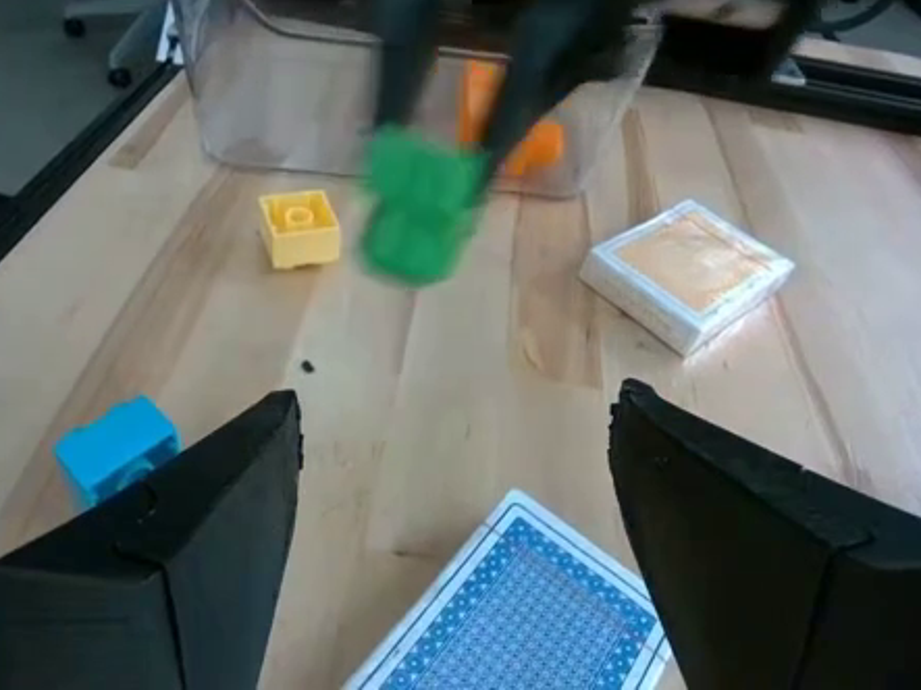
To bring the small blue plastic brick located at column 111, row 452 into the middle of the view after focusing on the small yellow brick located at column 302, row 229, should I tell the operator to pan left or right? left
Would shoving the small blue plastic brick located at column 111, row 452 rightward bring it closer to the middle of the picture? yes
A shout from the camera bounces off each object. Which of the small yellow brick located at column 302, row 229 or the small blue plastic brick located at column 111, row 452 sends its echo back slower? the small yellow brick
When rendering a z-buffer whose values increase with distance from the camera, which has the smaller value, the small blue plastic brick located at column 111, row 452 or the small yellow brick located at column 302, row 229? the small blue plastic brick
